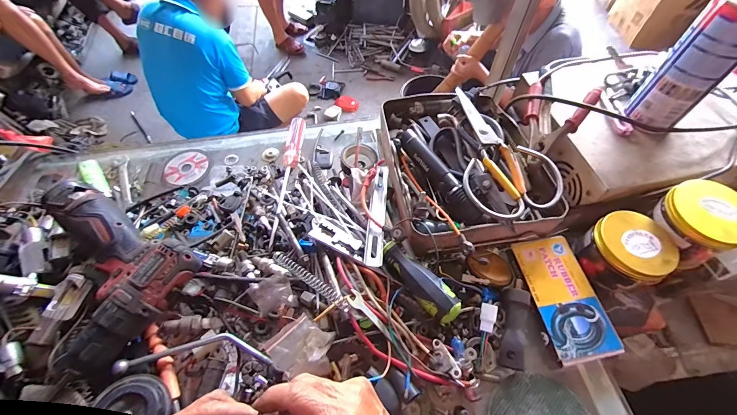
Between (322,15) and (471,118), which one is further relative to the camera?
(322,15)

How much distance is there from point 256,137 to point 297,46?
1997mm

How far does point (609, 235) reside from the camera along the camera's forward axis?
366 mm

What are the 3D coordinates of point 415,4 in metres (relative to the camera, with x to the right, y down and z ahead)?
(0.299, -1.293, 2.011)

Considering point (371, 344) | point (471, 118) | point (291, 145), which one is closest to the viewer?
point (371, 344)

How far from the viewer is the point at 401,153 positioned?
0.434 meters

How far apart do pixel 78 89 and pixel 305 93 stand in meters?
1.734

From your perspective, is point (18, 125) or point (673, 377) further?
point (18, 125)

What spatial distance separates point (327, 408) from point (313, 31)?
252.5 centimetres

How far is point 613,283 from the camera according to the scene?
0.381m

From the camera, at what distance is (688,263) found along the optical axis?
0.398 m

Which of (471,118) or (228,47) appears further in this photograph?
(228,47)

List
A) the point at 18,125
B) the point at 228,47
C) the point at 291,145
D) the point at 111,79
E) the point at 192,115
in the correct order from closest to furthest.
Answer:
the point at 291,145
the point at 228,47
the point at 192,115
the point at 18,125
the point at 111,79

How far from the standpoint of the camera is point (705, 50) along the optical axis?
13.91 inches

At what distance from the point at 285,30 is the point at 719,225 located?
2.472 metres

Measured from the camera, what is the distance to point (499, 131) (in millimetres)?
420

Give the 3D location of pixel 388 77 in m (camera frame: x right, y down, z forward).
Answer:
(0.131, -0.867, 2.104)

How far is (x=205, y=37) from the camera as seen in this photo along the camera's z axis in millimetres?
1171

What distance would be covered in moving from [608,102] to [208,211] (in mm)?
603

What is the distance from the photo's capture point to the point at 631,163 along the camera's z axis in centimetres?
41.0

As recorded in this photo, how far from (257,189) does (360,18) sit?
243.5 centimetres

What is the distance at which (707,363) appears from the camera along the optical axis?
450mm

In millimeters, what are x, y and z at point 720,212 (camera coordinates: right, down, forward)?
(395, 6, 355)
